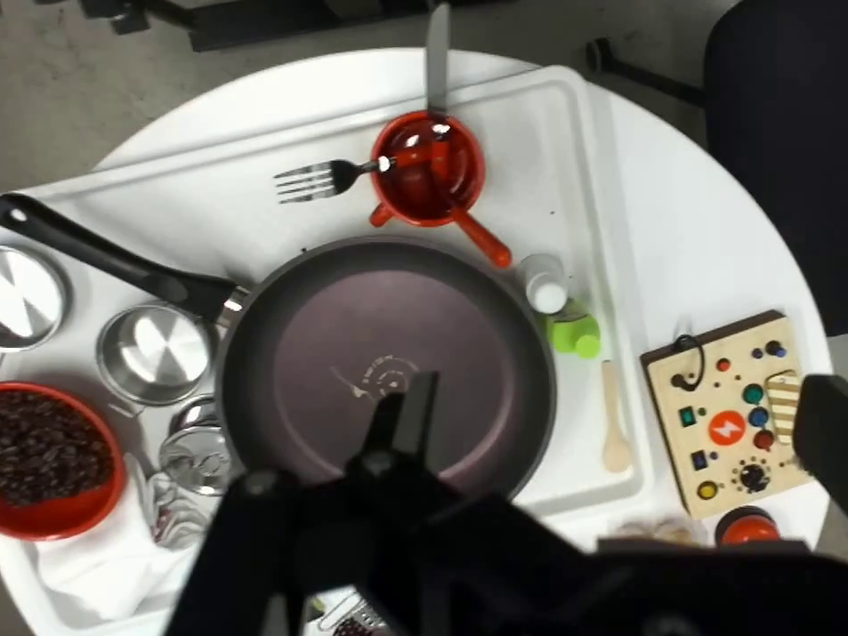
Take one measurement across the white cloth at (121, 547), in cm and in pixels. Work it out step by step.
True size ≈ 14.1 cm
Endpoints: (72, 596), (178, 492)
Size in pixels = √((178 - 72)² + (596 - 492)²) = 148 px
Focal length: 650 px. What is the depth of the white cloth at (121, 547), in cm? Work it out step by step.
Depth = focal length · true size / size in pixels = 650 · 14.1 / 148 = 61.9 cm
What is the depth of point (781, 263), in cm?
65.7
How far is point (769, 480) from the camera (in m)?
0.694
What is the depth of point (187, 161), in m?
0.557
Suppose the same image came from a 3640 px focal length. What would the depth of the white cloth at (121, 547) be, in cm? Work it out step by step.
Depth = focal length · true size / size in pixels = 3640 · 14.1 / 148 = 346.8 cm
